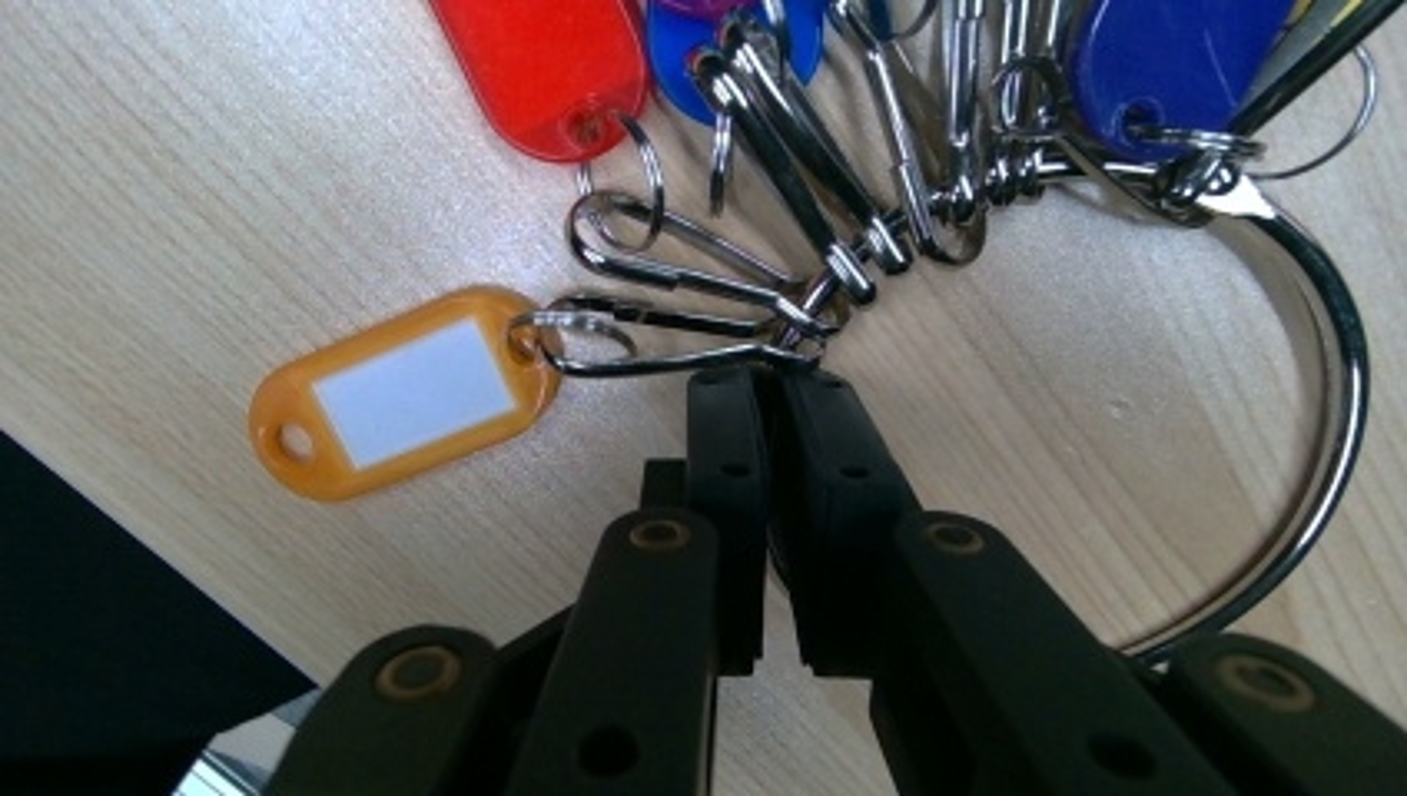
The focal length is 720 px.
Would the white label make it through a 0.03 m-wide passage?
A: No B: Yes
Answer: B
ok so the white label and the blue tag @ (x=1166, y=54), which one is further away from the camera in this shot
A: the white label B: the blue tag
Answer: A
